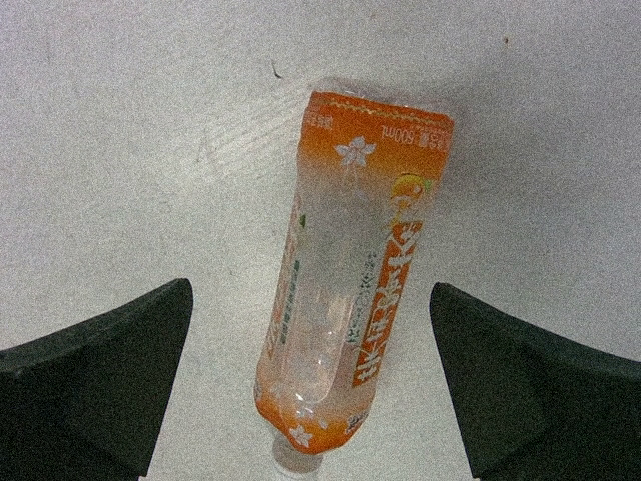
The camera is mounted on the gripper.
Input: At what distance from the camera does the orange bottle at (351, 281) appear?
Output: 0.162 m.
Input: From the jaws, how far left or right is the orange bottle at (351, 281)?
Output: 0.016 m right.
